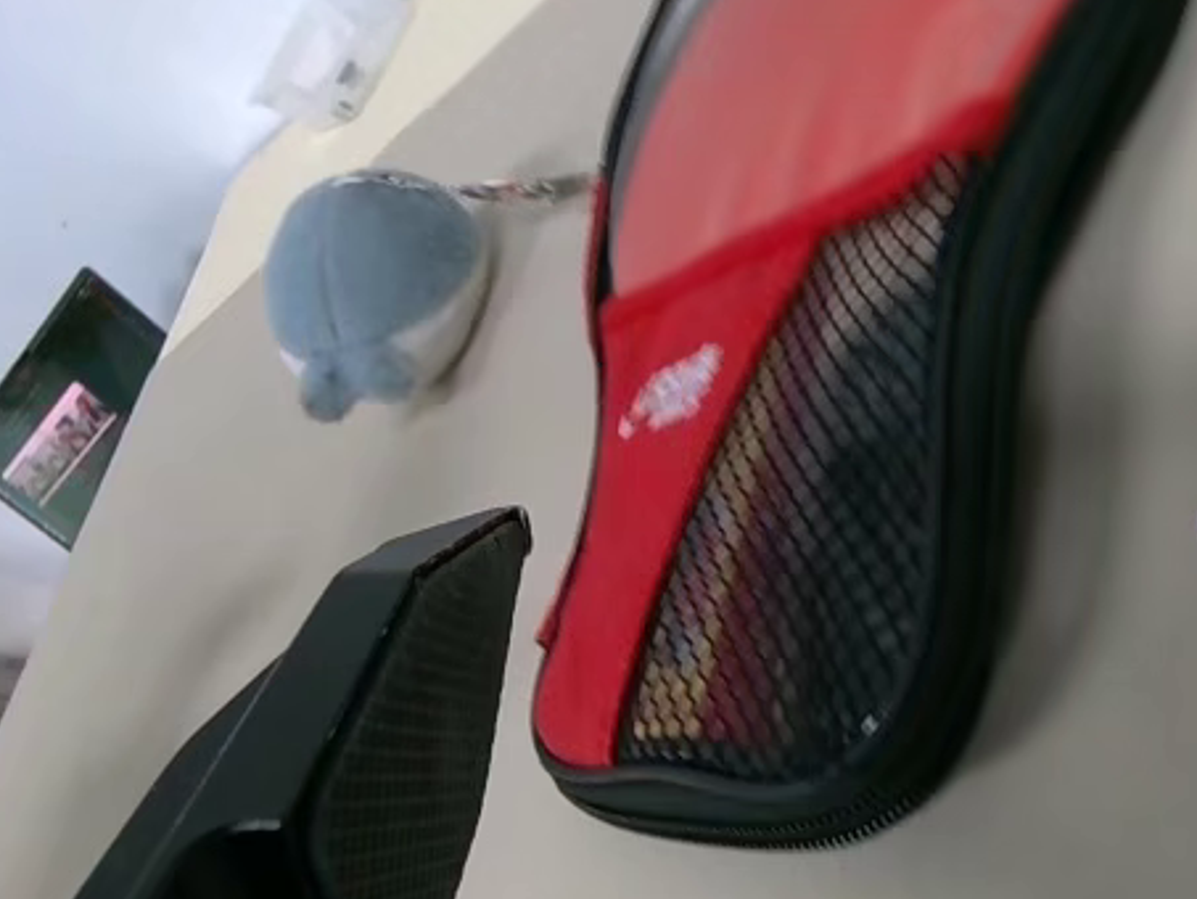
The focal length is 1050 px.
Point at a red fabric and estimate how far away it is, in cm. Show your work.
Position in the image: (680, 342)
Edges: (533, 719), (719, 252)
Size in the image = √((719 - 533)² + (719 - 252)²) = 503 px
Actual size ≈ 10.9 cm
Distance from the camera = focal length · actual size / size in the image = 1050 · 10.9 / 503 = 22.8 cm
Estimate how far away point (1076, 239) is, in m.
0.191
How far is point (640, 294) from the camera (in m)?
0.256
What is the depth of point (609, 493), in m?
0.230
